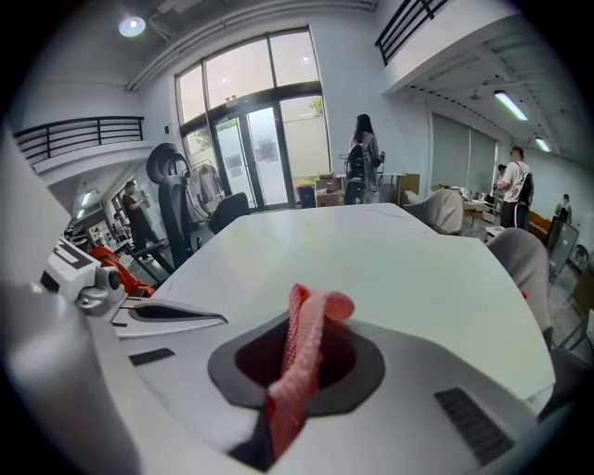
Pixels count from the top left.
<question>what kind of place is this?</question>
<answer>an indoor office or workshop space</answer>
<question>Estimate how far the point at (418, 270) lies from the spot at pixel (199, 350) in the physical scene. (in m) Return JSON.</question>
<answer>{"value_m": 0.36}</answer>
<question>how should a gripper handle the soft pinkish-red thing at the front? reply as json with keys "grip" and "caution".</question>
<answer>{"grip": "pinch a loose fold gently but firmly", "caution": "lift slowly so it doesn't snag on the edges around it"}</answer>
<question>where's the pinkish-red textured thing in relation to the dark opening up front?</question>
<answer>it's sticking up out of the dark opening and draping over its near edge.</answer>
